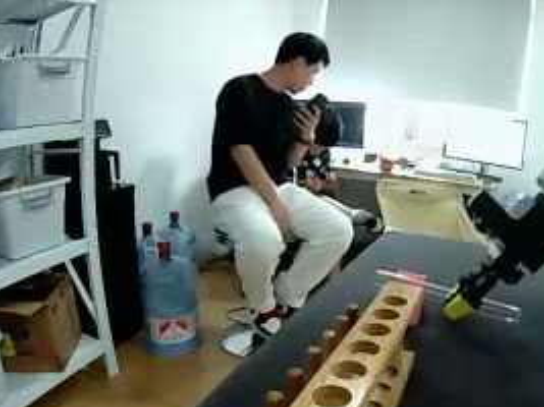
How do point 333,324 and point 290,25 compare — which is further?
point 290,25

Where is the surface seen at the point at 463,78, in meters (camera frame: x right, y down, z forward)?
(1.198, -0.875, 2.565)

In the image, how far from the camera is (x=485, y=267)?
47.2cm

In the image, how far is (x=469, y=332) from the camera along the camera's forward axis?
1.503 feet

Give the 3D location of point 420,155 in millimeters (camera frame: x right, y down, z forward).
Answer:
(974, -339, 2747)

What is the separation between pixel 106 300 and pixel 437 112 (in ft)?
7.40

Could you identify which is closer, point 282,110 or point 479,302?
point 479,302

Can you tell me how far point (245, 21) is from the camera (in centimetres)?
279.4

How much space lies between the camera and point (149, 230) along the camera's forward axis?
84.59 inches

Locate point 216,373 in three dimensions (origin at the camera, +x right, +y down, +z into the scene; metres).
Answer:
(-0.252, 0.678, 1.669)

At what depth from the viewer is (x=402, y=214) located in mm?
2150

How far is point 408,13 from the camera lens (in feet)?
8.84

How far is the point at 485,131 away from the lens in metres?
2.48

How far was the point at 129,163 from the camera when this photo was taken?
2235 millimetres

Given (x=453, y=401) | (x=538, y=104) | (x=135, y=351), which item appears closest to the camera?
(x=453, y=401)

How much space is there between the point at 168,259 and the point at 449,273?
53.64 inches

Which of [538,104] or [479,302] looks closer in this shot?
[479,302]

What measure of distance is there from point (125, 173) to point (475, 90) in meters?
2.18

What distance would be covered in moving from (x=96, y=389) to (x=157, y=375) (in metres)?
0.28

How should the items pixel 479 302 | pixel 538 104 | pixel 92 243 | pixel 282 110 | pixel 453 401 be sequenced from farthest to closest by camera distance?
pixel 538 104 → pixel 282 110 → pixel 92 243 → pixel 479 302 → pixel 453 401

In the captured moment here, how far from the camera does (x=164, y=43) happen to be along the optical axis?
227.5 centimetres

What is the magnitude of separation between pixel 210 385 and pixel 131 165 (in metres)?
1.24

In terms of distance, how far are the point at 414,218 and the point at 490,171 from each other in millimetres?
845
